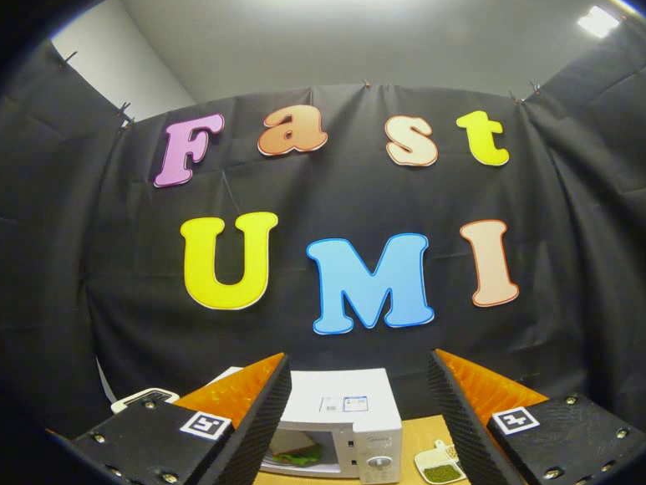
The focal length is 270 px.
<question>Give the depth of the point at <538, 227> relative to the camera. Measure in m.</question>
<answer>0.693 m</answer>
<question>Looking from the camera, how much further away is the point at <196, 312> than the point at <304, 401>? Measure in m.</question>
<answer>0.273 m</answer>
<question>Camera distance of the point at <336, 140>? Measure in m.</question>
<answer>0.796 m</answer>
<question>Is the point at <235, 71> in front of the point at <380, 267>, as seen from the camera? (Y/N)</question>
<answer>N</answer>
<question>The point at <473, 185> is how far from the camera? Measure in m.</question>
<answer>0.757 m</answer>
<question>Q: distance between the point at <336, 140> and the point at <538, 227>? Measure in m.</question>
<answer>0.767 m</answer>
